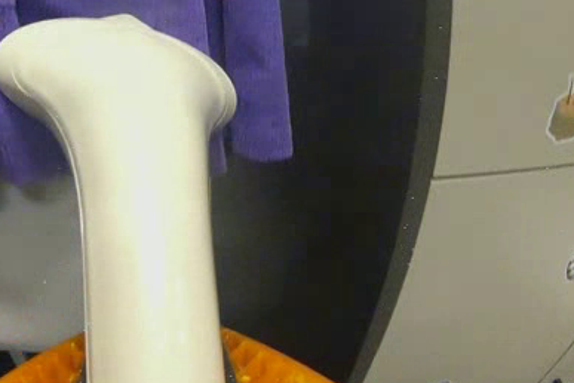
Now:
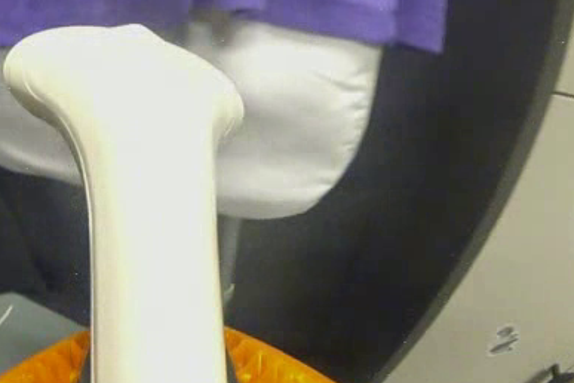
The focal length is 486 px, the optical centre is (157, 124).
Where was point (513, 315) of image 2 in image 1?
[444, 371]
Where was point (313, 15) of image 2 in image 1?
hidden
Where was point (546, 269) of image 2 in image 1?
[467, 325]
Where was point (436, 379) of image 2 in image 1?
out of view
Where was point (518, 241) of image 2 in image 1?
[427, 310]
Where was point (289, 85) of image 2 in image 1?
hidden
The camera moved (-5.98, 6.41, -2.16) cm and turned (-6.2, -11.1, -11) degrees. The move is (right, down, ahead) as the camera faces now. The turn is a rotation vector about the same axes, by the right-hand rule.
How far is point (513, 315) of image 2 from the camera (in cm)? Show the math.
Match in image 1: (444, 371)
Lens distortion: too large to triangulate
Depth by eye ≈ 32.2 cm
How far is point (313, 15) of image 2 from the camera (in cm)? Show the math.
Match in image 1: hidden, so can't triangulate
Depth by eye ≈ 25.8 cm
